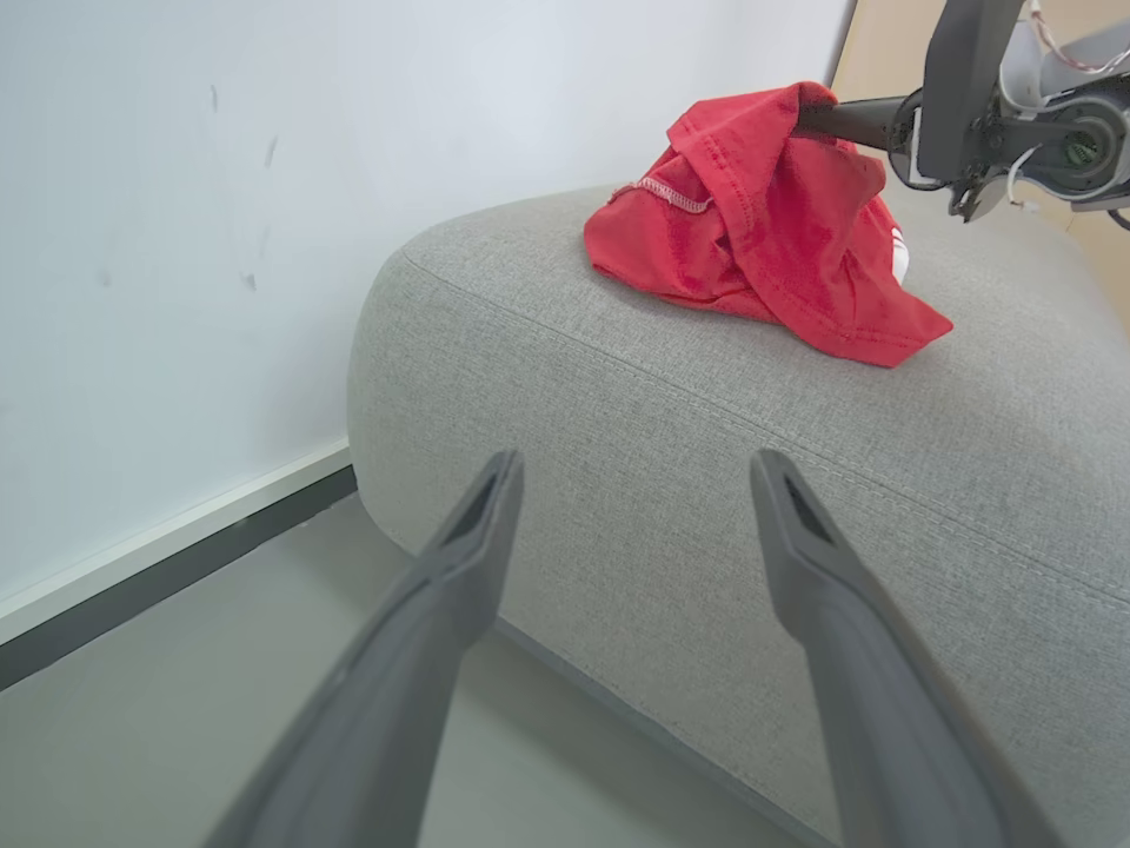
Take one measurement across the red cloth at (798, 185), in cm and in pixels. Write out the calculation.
Real span ≈ 12.9 cm
Edges: (755, 318), (829, 91)
Span in pixels = √((829 - 755)² + (318 - 91)²) = 239 px
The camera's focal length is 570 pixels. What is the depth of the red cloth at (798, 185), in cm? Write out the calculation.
Depth = focal length × real span / span in pixels = 570 × 12.9 / 239 = 30.8 cm
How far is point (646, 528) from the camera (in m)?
0.308
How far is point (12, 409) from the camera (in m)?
0.333
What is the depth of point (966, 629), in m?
0.253
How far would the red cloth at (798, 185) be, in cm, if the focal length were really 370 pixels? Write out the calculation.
Depth = focal length × real span / span in pixels = 370 × 12.9 / 239 = 20.0 cm
